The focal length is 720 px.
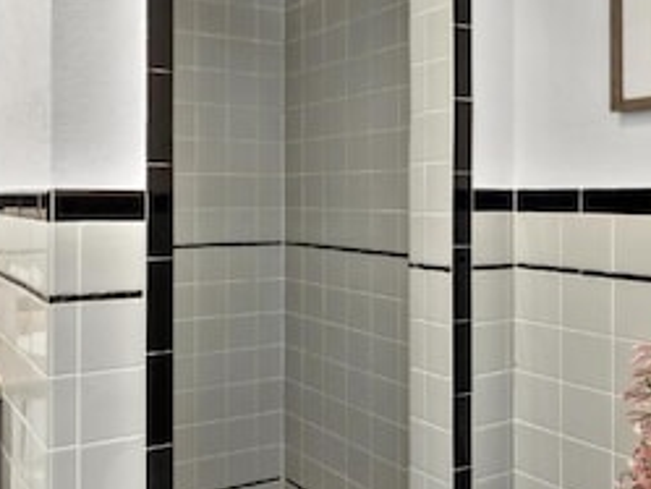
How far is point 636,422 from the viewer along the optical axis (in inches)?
54.8

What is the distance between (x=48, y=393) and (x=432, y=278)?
888 millimetres

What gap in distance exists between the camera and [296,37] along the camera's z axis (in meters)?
2.57

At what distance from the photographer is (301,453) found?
261 cm

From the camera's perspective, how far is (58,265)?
1161 mm

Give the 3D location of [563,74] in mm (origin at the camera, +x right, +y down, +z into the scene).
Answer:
(503, -376, 1655)

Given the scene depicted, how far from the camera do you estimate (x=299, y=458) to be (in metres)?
2.62

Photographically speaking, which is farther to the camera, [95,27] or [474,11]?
[474,11]

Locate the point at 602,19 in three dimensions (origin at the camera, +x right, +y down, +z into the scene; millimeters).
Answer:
(563, -474, 1589)

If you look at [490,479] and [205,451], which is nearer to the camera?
[490,479]

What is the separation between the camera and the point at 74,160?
1174 millimetres

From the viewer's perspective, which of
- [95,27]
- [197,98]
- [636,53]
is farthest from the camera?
[197,98]

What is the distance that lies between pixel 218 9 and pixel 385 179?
0.87 m

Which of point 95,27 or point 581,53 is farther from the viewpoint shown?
point 581,53

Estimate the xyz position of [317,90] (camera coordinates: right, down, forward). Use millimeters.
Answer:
(-40, -535, 2482)

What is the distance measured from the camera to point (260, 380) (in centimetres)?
263

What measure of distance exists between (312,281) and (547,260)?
39.0 inches

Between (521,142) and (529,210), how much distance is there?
0.16 metres

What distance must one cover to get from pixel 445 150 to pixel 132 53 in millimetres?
757

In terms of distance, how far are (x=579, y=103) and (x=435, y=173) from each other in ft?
1.08

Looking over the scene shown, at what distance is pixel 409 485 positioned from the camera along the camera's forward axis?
6.48ft

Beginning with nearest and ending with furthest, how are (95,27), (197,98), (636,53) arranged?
(95,27) → (636,53) → (197,98)

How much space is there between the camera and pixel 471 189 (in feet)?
5.56
